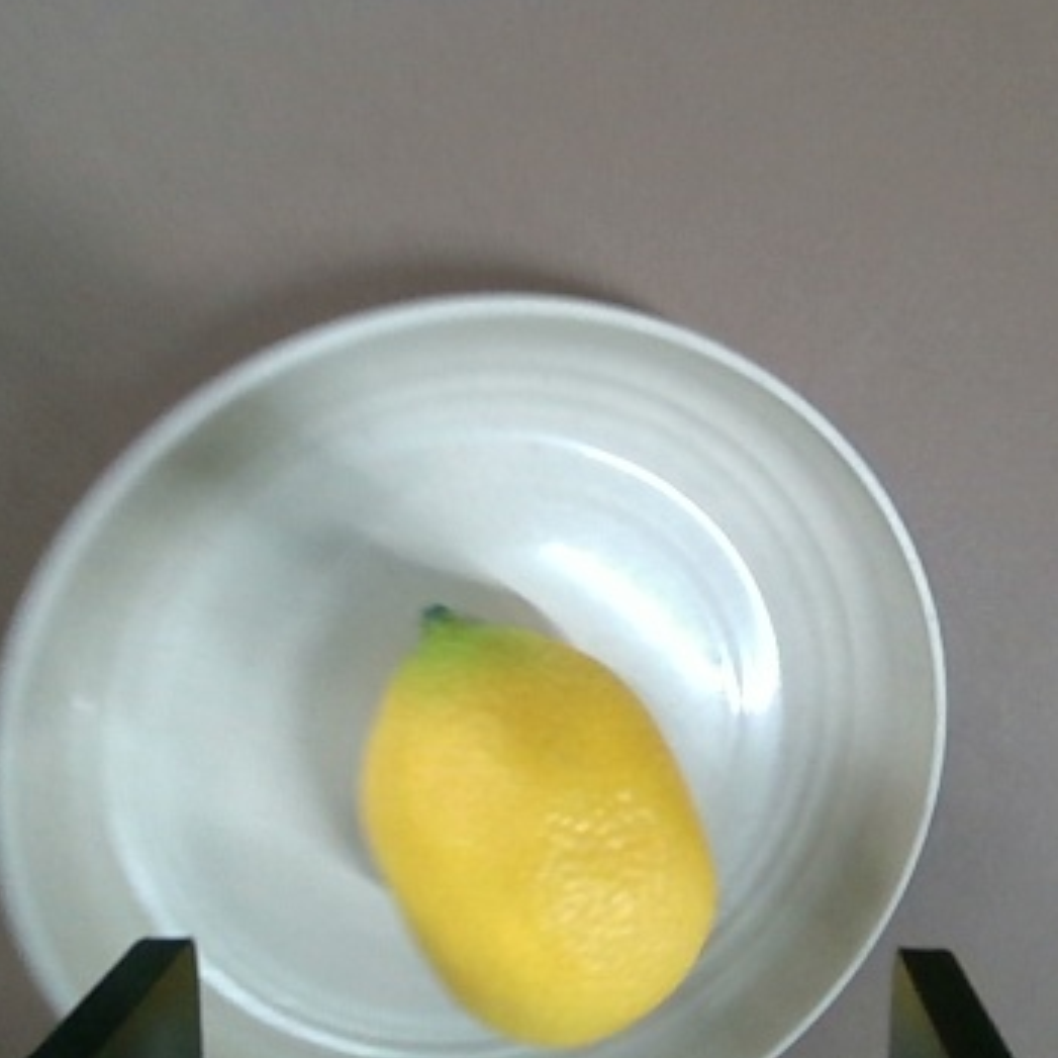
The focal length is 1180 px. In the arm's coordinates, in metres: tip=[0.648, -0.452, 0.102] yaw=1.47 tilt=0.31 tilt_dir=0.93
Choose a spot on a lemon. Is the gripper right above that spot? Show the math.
Lemon: pixel (535, 835)
Where the gripper would land: (494, 856)
Error right in the image ≈ 0.007 m
Error up in the image ≈ 0.003 m
Image right, in the arm's axes = (cos(yaw), sin(yaw)) = (cos(1.47), sin(1.47)) = (0.101, 0.995)
Image up, in the arm's axes = (-sin(yaw), cos(yaw)) = (-0.995, 0.101)
Move = error right · image right + error up · image up = 0.007 · (0.101, 0.995) + 0.003 · (-0.995, 0.101) = (-0.002, 0.007) m
Target = tip + move = (0.648, -0.452) + (-0.002, 0.007) = (0.646, -0.445) m
Length of the move = √((-0.002)² + 0.007²) = 0.007 m
Lined up (within 0.02 m)? 0.007 < 0.02, so yes
